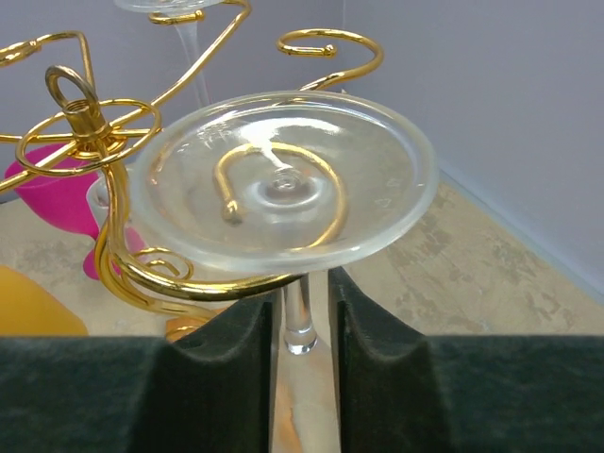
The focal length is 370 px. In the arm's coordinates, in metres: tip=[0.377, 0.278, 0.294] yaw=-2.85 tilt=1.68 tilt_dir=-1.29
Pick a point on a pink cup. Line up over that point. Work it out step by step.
Pink cup: at (58, 198)
Spot straight below the gripper: (305, 270)
Gap right in the picture ≈ -0.273 m
Gap up in the picture ≈ 0.213 m
Picture right, in the arm's axes = (cos(yaw), sin(yaw)) = (cos(-2.85), sin(-2.85)) = (-0.958, -0.287)
Picture up, in the arm's axes = (-sin(yaw), cos(yaw)) = (0.287, -0.958)
Move = gap right × picture right + gap up × picture up = -0.273 × (-0.958, -0.287) + 0.213 × (0.287, -0.958) = (0.323, -0.126) m
Target = tip + move = (0.377, 0.278) + (0.323, -0.126) = (0.700, 0.152) m
Distance to move = √(0.323² + (-0.126)²) = 0.347 m
Lined up before moving (within 0.02 m)? 0.347 ≥ 0.02, so no
